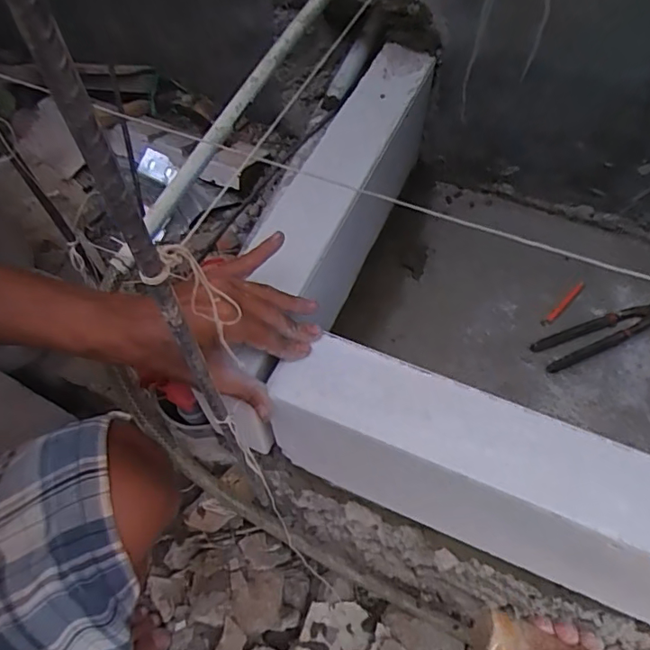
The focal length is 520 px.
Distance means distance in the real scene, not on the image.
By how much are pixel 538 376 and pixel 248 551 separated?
0.463 meters

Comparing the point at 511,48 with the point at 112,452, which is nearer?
the point at 112,452

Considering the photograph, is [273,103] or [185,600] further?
[273,103]

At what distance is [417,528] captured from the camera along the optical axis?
602 millimetres

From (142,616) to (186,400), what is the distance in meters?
0.327

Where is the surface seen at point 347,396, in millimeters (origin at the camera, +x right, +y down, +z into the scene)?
(19, 61, 440)

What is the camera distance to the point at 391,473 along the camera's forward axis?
47.8 centimetres

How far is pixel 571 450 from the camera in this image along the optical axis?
1.331 ft

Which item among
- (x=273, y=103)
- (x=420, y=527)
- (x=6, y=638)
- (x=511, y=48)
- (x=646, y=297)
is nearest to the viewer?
(x=6, y=638)

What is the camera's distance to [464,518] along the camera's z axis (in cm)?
50.6

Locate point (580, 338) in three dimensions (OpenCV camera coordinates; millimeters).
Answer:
(349, 19, 705)

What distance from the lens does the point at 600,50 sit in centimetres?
60.0

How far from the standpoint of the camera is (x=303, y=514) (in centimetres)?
76.1

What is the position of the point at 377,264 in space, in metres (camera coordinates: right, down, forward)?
(0.078, -0.090, 0.763)

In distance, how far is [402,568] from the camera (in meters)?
0.747

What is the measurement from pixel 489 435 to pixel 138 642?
546mm

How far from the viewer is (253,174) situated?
31.79 inches

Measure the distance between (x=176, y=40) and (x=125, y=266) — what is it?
1.730 ft

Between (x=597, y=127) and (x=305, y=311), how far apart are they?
1.663 feet

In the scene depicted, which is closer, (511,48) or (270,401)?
(270,401)

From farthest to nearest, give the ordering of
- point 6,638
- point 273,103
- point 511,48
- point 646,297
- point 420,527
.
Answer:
1. point 273,103
2. point 646,297
3. point 511,48
4. point 420,527
5. point 6,638

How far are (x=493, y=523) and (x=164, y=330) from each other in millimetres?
340

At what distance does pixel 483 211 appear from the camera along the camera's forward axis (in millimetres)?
848
